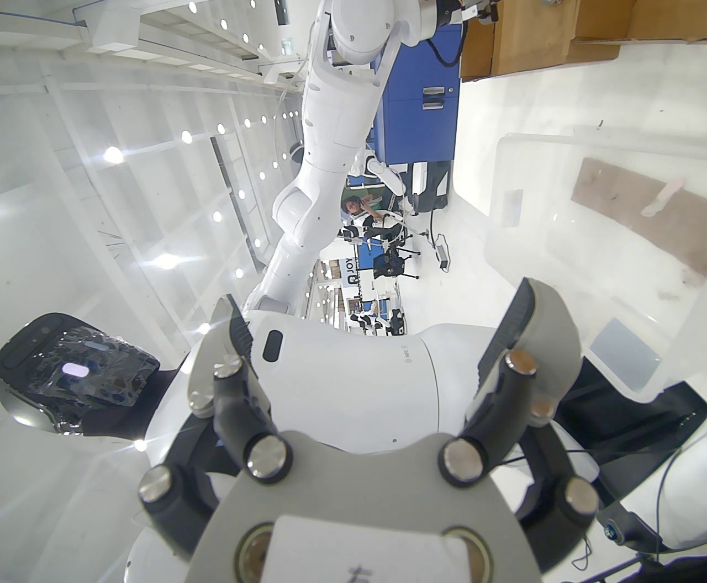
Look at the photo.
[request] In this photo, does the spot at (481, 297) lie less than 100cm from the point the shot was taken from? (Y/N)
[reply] N
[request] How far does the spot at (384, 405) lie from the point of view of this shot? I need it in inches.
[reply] 16.1in
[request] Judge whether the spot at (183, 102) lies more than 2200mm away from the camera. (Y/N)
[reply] Y
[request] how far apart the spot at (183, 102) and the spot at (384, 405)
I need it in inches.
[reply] 243.7in
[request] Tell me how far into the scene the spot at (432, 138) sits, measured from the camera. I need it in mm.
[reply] 1370mm
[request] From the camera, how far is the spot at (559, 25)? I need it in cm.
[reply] 33.9cm
